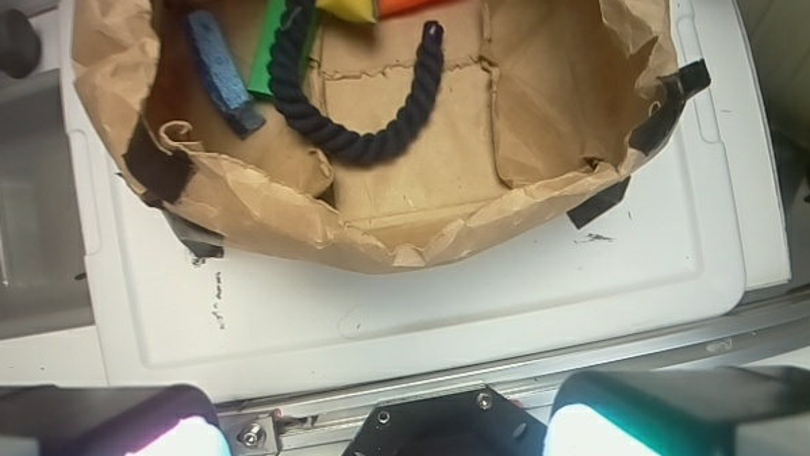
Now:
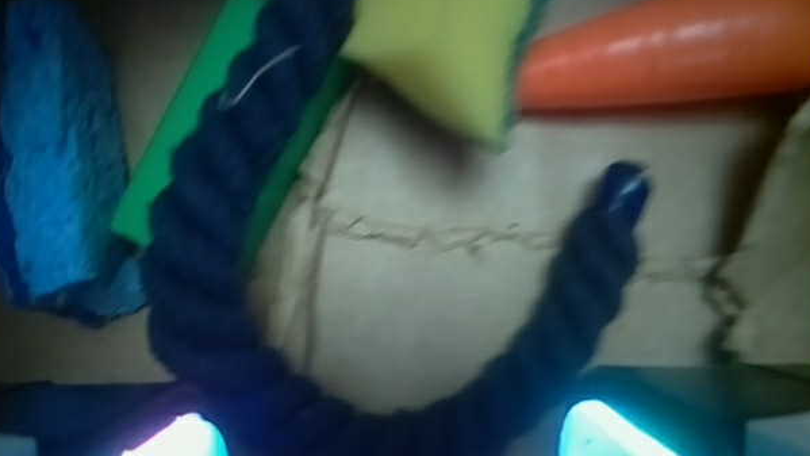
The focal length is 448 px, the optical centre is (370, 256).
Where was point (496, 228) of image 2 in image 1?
[390, 62]
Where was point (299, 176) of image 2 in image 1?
[310, 59]
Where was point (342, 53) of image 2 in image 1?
[315, 6]
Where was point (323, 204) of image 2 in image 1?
[321, 69]
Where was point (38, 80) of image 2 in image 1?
[212, 40]
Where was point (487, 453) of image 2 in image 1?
[401, 138]
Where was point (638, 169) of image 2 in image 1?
[435, 22]
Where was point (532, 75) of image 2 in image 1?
out of view
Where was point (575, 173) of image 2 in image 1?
[417, 34]
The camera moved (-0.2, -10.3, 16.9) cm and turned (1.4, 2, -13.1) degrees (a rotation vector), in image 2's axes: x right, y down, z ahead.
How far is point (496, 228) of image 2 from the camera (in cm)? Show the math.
In image 1: (390, 62)
Lens distortion: small
Without the rotation = (390, 62) rotated by (-1.4, -2, 13.1) degrees = (416, 83)
Parallax in y = 83 - 228 = -145 px
Pixels from centre = 83 - 256 = -173 px
Depth = (focal length · move down - pixels from centre · move ahead) / parallax = (448 · (-10.3) - (-173) · 16.9) / (-145) = (-4614.4 - (-2923.7)) / (-145) = -1690.7 / (-145) = 11.7 cm
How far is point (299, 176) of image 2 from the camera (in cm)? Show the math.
In image 1: (310, 59)
Lens distortion: small
Without the rotation = (310, 59) rotated by (-1.4, -2, 13.1) degrees = (340, 61)
Parallax in y = 61 - 176 = -115 px
Pixels from centre = 61 - 256 = -195 px
Depth = (focal length · move down - pixels from centre · move ahead) / parallax = (448 · (-10.3) - (-195) · 16.9) / (-115) = (-4614.4 - (-3295.5)) / (-115) = -1318.9 / (-115) = 11.5 cm
